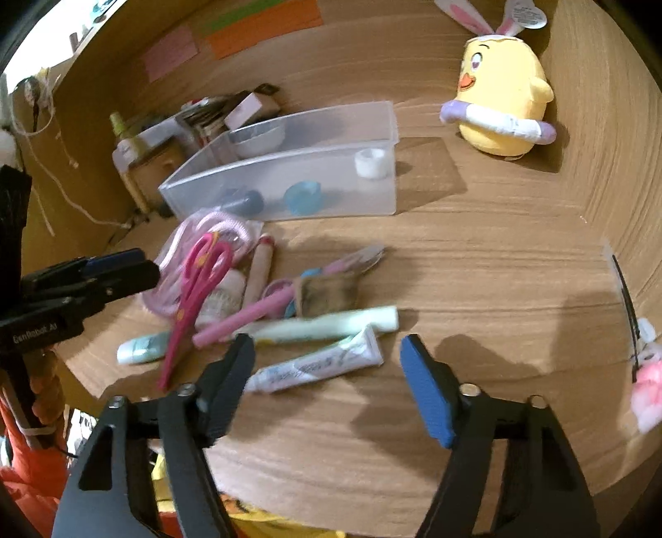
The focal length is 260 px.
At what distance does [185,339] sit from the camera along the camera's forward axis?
0.18 metres

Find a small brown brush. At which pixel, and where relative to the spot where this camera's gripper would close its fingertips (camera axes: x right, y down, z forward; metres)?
[327, 292], offset (0.000, -0.026, 0.027)

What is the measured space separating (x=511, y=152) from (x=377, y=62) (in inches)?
9.71

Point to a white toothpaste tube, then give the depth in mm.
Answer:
[319,366], 132 mm

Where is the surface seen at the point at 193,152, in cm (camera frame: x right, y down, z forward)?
(-22.1, -20.3, 34.7)

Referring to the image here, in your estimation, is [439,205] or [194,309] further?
[439,205]

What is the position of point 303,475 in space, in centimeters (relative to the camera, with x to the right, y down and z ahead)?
(-1.2, 10.6, 10.4)

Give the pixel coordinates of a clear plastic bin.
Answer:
[290, 166]

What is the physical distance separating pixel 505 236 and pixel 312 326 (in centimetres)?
17.4

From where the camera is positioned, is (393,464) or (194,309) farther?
(194,309)

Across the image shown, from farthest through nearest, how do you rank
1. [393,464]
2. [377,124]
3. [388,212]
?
[377,124] → [388,212] → [393,464]

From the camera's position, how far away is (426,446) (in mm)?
101

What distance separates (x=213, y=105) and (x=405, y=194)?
1.100ft

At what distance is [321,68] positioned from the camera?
319 millimetres

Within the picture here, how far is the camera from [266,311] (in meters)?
0.15

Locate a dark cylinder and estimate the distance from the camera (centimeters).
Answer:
(244,201), 24.3 centimeters

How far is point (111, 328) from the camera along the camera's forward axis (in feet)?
0.71

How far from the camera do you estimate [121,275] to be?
0.392ft

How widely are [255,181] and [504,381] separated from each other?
0.25 meters

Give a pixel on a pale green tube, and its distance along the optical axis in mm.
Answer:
(331, 325), 148 mm

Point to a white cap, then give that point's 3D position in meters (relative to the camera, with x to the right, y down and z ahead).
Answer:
(371, 164), at (0.036, -0.088, 0.187)

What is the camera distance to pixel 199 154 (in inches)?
11.33

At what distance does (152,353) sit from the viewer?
16.7 centimetres
